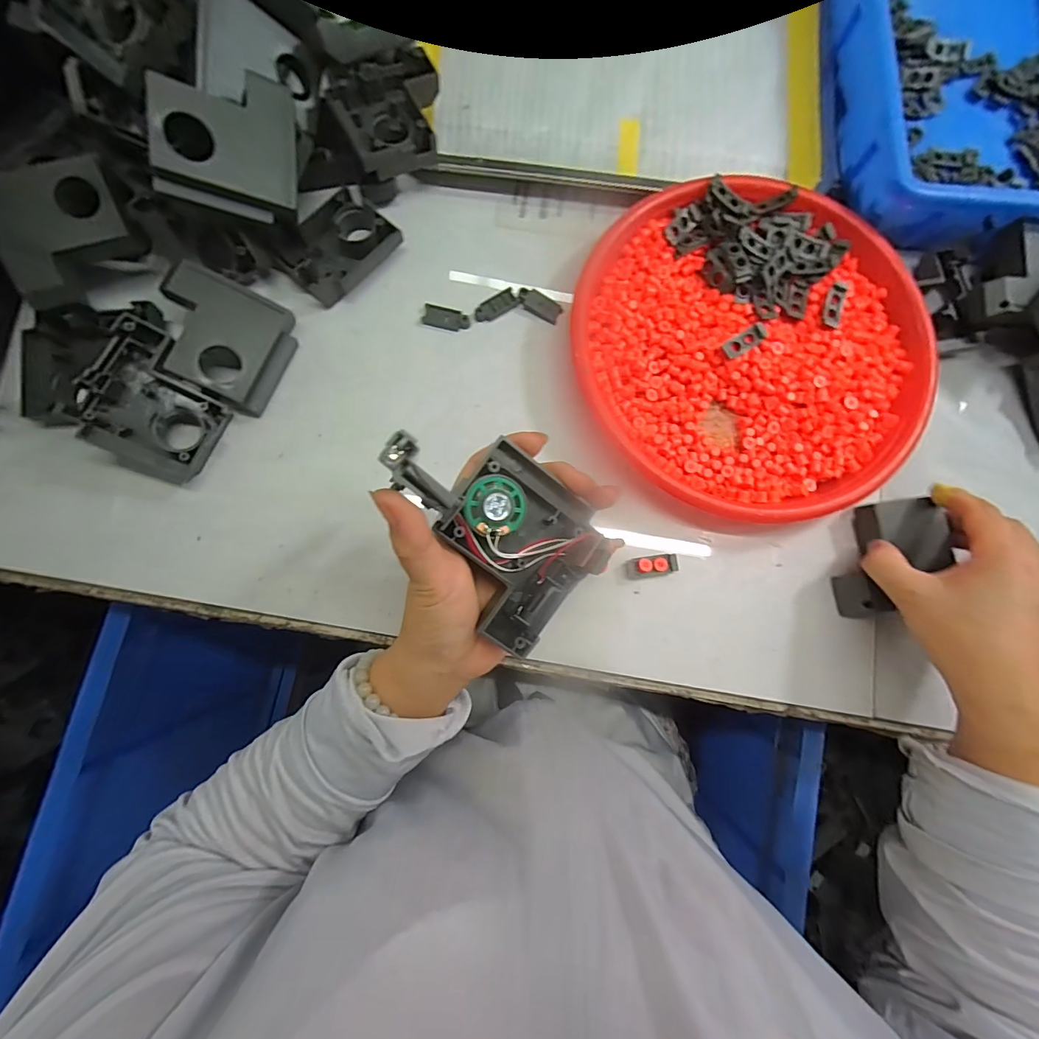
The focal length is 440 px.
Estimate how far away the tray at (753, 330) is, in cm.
32.1
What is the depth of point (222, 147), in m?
0.26
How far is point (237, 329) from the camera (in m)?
0.28
